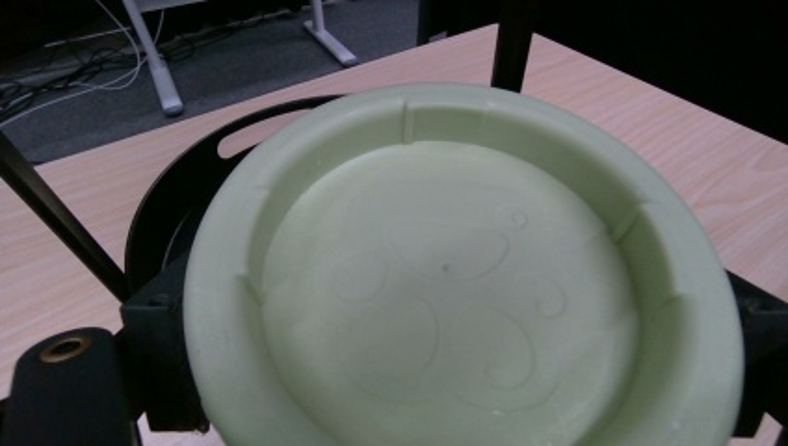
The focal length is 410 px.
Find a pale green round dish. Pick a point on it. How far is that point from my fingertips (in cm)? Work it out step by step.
Where the fingertips would meet: at (428, 250), depth ≈ 11.4 cm
Pale green round dish: at (458, 290), depth ≈ 7.4 cm
Ahead = object depth − fingertip depth = 7.4 − 11.4 = -4.0 cm
Right of the fingertips ≈ 0.2 cm
Down from the fingertips ≈ 0.5 cm
Distance = √(ahead² + right² + down²) = √((-4.0)² + 0.2² + 0.5²) = 4.0 cm
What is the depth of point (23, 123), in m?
1.430
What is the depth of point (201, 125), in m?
0.383
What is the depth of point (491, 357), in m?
0.068
